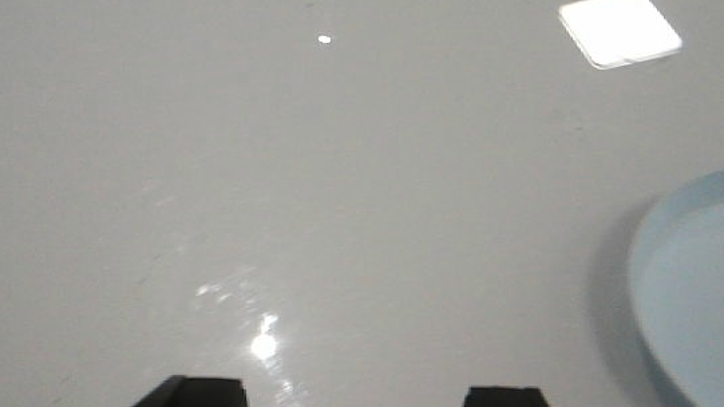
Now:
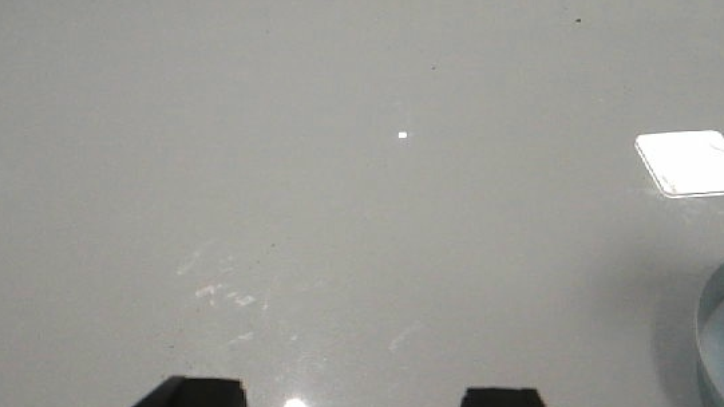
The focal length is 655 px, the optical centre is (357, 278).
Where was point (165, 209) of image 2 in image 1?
[27, 232]
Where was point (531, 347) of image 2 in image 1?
[459, 336]
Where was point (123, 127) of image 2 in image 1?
out of view
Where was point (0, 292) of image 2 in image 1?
out of view
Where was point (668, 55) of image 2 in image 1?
out of view
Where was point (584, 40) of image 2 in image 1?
out of view
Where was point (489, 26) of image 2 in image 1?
out of view
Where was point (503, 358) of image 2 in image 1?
[430, 354]
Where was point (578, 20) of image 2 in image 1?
out of view
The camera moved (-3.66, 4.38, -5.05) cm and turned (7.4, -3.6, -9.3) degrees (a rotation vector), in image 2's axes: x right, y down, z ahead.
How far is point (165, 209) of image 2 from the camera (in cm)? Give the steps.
Same point in image 1: (27, 232)
Lens distortion: small
Corrected for the turn = (27, 232) rotated by (-7.4, 3.6, 9.3) degrees = (83, 269)
Shift in x = 83 - 165 = -82 px
Pixels from centre = 83 - 357 = -274 px
Depth = (focal length * move right - pixels from centre * move ahead) / shift = (655 * (-3.66) - (-274) * (-5.05)) / (-82) = (-2397.3 - 1383.7) / (-82) = -3781 / (-82) = 46.1 cm
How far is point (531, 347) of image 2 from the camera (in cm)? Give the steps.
Same point in image 1: (459, 336)
Lens distortion: small
Corrected for the turn = (459, 336) rotated by (-7.4, 3.6, 9.3) degrees = (486, 443)
Shift in y = 443 - 347 = 96 px
Pixels from centre = 443 - 278 = 165 px
Depth = (focal length * move down - pixels from centre * move ahead) / shift = (655 * 4.38 - 165 * (-5.05)) / 96 = (2868.9 - (-833.25)) / 96 = 3702.15 / 96 = 38.6 cm
